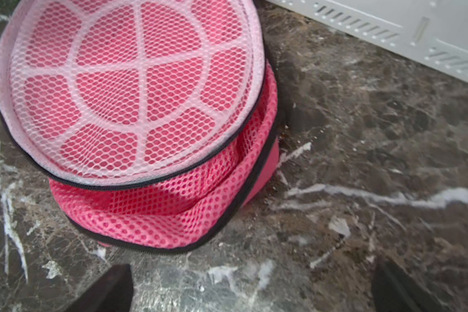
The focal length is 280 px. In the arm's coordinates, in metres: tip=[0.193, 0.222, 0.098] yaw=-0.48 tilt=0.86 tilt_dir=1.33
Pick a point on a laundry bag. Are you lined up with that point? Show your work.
Laundry bag: pixel (136, 84)
Spot straight below the gripper: (286, 261)
Offset right in the image ≈ -0.092 m
Offset up in the image ≈ 0.104 m
Image right, in the arm's axes = (cos(yaw), sin(yaw)) = (cos(-0.48), sin(-0.48)) = (0.887, -0.462)
Image up, in the arm's axes = (-sin(yaw), cos(yaw)) = (0.462, 0.887)
Move = offset right · image right + offset up · image up = -0.092 · (0.887, -0.462) + 0.104 · (0.462, 0.887) = (-0.034, 0.135) m
Target = tip + move = (0.193, 0.222) + (-0.034, 0.135) = (0.159, 0.357) m
Length of the move = √((-0.034)² + 0.135²) = 0.139 m
Lined up (within 0.02 m)? 0.139 ≥ 0.02, so no
